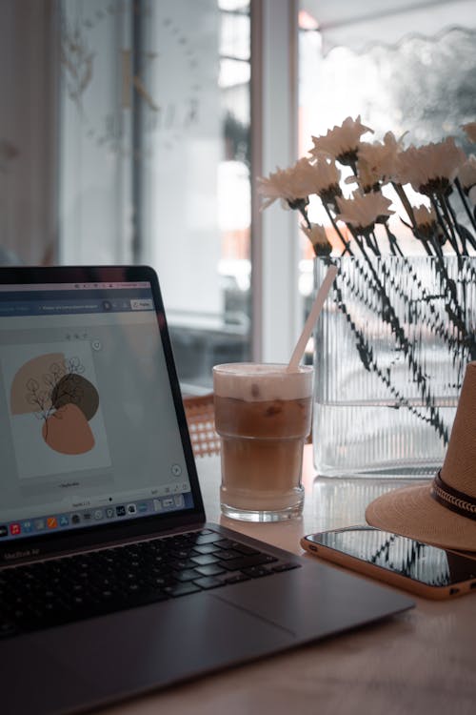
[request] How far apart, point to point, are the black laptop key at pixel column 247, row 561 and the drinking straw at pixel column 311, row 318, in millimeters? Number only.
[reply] 243
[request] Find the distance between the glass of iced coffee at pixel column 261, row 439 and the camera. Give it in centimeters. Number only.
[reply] 105.7
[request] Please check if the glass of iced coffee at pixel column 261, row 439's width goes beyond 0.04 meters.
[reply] Yes.
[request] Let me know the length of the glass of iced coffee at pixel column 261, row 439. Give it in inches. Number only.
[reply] 4.8
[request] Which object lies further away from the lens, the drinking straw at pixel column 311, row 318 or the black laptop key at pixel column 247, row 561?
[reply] drinking straw
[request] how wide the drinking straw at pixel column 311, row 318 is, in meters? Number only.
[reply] 0.007
